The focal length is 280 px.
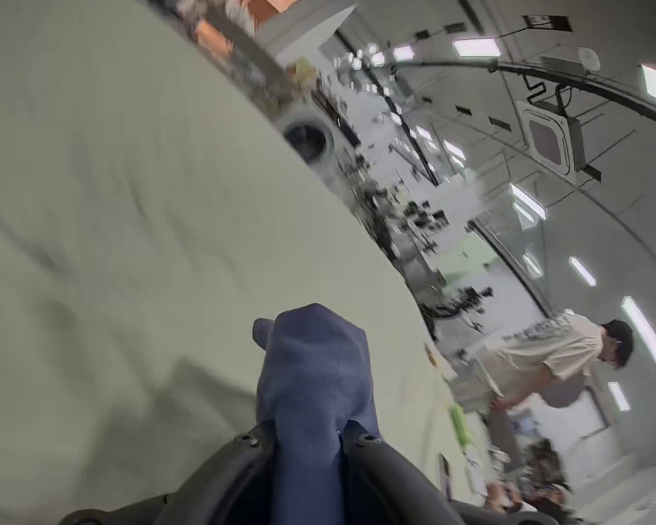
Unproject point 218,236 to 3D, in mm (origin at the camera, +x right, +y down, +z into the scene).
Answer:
(-127, -33, 308)

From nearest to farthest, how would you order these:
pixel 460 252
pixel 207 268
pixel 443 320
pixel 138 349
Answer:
pixel 138 349 → pixel 207 268 → pixel 443 320 → pixel 460 252

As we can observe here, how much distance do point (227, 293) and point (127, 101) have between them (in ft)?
1.004

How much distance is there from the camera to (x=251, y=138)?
625 millimetres

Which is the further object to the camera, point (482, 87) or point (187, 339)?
point (482, 87)

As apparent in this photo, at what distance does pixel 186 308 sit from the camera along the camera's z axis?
212mm

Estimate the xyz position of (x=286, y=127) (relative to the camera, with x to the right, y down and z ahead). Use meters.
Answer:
(-0.310, -1.066, 2.013)

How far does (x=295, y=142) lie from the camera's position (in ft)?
6.980

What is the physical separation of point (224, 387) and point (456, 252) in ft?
21.453

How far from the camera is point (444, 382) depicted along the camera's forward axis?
3.443 ft

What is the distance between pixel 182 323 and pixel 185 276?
0.051m

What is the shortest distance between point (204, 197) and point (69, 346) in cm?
24.9

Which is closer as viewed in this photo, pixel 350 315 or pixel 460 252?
pixel 350 315

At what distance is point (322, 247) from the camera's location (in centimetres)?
61.2

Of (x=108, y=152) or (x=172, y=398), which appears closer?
(x=172, y=398)

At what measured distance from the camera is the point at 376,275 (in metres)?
0.945

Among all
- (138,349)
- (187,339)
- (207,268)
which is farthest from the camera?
(207,268)

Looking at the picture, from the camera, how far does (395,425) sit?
430 millimetres

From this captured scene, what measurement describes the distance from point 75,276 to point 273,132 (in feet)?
2.882

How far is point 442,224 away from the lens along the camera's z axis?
7617 millimetres

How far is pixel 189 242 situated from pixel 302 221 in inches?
14.10

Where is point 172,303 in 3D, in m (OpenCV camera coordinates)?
(-0.127, 0.031, 0.201)

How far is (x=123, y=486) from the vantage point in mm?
88
